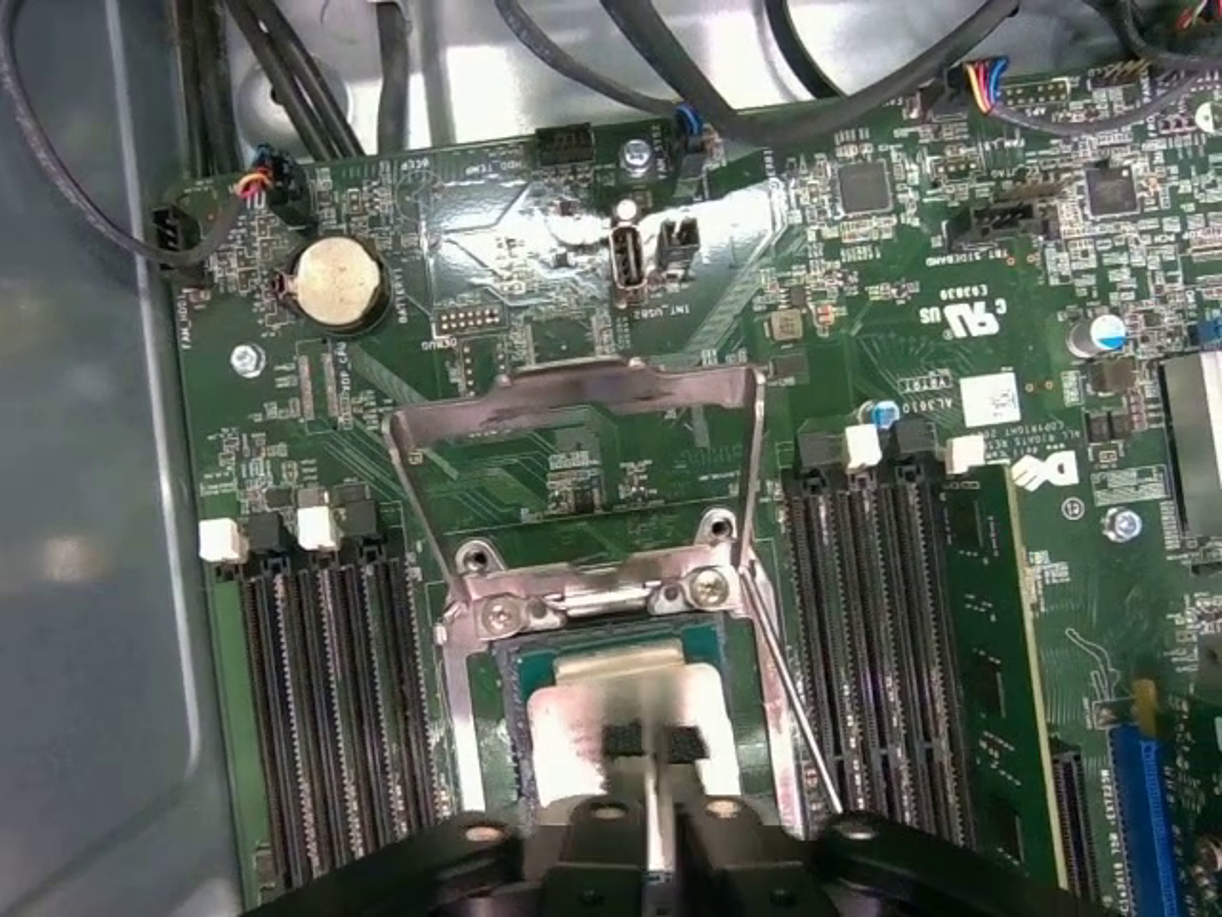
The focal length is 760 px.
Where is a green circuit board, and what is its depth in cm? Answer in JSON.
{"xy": [846, 276], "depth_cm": 17.6}
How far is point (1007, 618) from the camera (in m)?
0.15
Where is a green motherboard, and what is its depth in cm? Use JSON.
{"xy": [884, 344], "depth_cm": 17.6}
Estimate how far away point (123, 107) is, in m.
0.17
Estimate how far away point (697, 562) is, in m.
0.17
